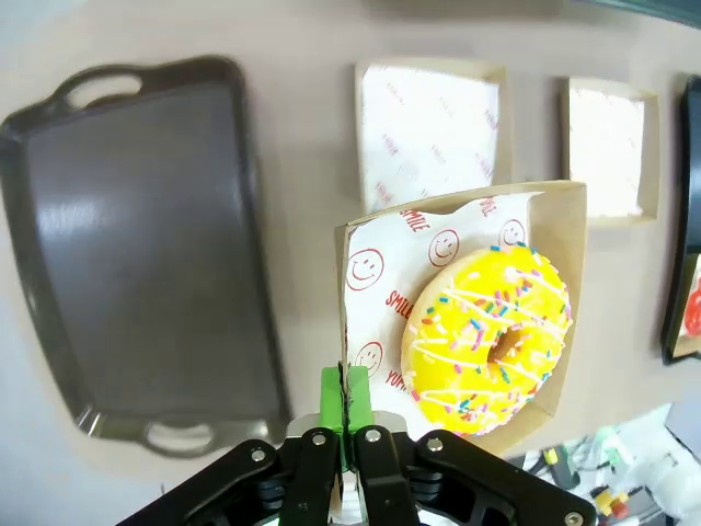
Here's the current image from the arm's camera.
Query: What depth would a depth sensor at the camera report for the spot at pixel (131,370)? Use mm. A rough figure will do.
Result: 382
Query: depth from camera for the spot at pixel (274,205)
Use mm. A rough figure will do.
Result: 344
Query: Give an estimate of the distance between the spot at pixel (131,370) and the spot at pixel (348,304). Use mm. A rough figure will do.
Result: 357
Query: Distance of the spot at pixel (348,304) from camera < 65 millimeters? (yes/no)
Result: no
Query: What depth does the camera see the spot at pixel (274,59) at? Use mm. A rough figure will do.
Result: 305
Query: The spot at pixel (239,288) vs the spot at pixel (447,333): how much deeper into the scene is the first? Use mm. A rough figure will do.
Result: 215
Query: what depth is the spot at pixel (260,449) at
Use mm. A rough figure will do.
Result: 95
